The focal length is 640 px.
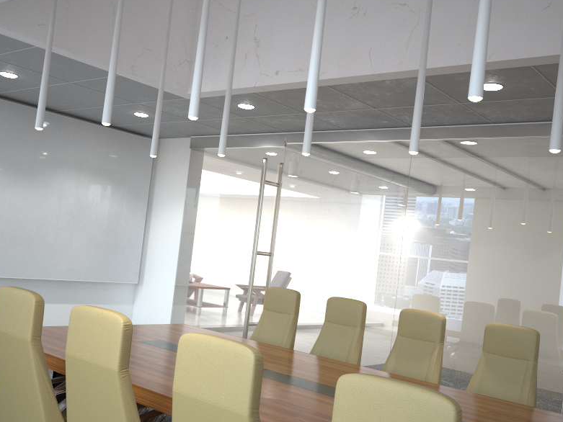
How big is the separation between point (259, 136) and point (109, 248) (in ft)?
10.2

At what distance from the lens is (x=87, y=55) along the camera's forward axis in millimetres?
6385

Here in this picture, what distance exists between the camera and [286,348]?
5893mm

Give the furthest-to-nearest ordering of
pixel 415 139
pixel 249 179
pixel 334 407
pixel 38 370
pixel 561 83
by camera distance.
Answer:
pixel 249 179, pixel 415 139, pixel 561 83, pixel 38 370, pixel 334 407

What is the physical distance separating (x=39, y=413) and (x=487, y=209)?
17.9ft

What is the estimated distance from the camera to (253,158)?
9.61m

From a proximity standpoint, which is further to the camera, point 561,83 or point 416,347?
point 416,347

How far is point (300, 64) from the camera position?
21.1 feet

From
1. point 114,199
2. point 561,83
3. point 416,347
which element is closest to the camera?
point 561,83

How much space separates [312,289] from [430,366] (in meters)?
3.24

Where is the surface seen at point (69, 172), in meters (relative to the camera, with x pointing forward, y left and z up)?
(9.65, 3.23, 0.59)

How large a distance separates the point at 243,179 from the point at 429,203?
308 centimetres

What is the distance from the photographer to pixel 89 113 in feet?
30.9

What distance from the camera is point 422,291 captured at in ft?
25.2

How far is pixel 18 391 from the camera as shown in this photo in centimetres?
355

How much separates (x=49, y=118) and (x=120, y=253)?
247 centimetres

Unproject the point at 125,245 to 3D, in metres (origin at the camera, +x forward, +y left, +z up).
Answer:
(10.53, 2.59, -0.58)

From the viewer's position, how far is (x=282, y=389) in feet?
13.5

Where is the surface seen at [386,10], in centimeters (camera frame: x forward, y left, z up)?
(590, -95, 182)

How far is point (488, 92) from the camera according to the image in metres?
6.15

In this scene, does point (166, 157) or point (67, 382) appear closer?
point (67, 382)

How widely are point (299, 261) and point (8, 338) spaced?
18.4 feet
